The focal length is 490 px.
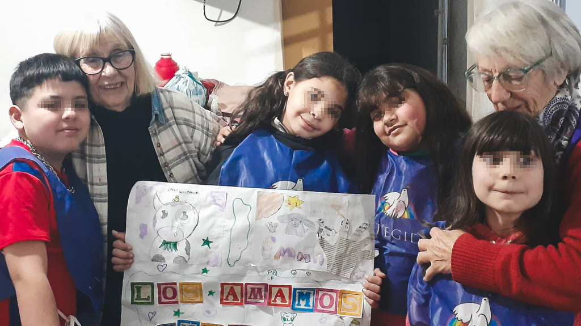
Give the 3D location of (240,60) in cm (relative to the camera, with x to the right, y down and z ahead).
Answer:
(-27, -56, 264)

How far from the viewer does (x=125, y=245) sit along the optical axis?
106 centimetres

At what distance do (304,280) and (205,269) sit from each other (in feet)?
0.71

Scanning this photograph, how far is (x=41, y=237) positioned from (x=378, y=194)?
0.68 meters

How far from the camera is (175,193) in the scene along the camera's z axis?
1.07 meters

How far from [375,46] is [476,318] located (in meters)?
1.97

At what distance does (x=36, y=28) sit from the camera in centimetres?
218

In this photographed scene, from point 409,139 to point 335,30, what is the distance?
5.33ft

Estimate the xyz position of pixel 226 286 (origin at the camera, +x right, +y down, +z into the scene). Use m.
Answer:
(-0.14, 0.27, 1.05)

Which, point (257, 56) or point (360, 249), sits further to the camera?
point (257, 56)

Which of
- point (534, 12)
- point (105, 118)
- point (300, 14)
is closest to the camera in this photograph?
point (534, 12)

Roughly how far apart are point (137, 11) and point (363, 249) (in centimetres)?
194

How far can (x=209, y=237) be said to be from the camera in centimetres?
105

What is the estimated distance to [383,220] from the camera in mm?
1033

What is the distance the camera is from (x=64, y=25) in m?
1.11

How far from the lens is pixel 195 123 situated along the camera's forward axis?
1.26m

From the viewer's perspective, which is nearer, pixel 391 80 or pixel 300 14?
pixel 391 80

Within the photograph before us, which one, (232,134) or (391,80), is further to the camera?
(232,134)

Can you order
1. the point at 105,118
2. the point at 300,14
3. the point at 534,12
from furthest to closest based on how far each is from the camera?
the point at 300,14 > the point at 105,118 > the point at 534,12

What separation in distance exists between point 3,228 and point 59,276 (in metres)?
0.16

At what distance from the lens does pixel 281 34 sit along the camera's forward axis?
8.32ft

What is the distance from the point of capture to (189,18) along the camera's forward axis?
258 cm

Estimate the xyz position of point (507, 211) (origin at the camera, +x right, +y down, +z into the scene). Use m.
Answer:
(0.38, 0.09, 0.86)
